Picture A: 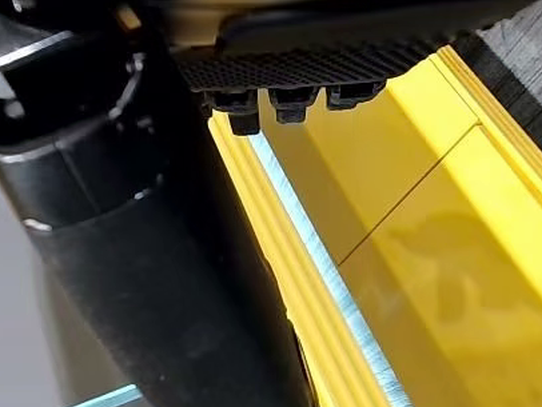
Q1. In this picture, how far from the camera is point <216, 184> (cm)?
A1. 6.7 cm

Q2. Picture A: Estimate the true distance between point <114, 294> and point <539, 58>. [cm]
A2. 82.6 cm

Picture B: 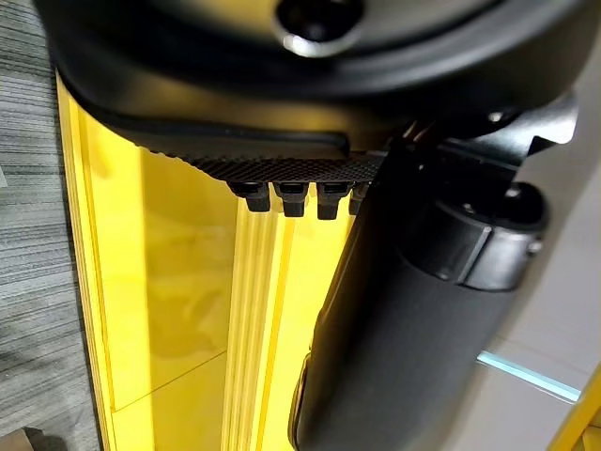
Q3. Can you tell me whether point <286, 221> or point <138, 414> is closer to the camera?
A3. Point <286, 221>

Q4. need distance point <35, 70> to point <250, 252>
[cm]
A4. 57.0 cm

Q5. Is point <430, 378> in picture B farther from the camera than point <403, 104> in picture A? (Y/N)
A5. N

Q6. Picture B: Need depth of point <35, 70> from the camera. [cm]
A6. 48.9 cm

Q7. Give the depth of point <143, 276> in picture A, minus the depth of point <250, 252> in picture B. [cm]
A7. -19.6 cm

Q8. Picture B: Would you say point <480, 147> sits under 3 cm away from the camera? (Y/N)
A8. N

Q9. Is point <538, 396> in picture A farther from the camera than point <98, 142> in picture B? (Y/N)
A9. Y

